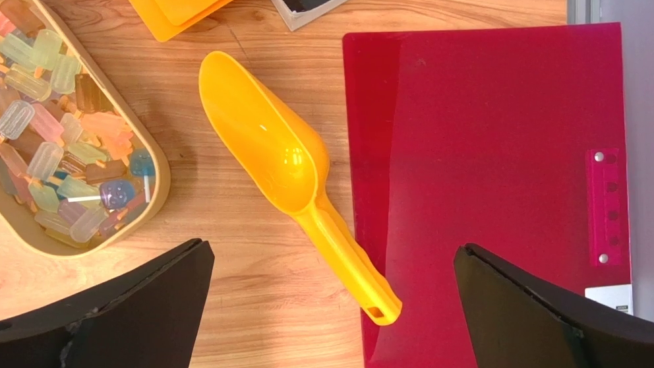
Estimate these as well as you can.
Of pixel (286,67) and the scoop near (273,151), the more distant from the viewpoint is pixel (286,67).
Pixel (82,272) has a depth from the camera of 32 centimeters.
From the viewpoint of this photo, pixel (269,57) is 34 centimeters away.
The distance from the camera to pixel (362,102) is 34 centimeters.
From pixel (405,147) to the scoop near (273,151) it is 11 centimeters.
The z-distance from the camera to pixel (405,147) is 35 centimeters.
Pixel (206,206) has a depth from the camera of 33 centimeters.
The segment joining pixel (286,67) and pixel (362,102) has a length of 7 centimeters.
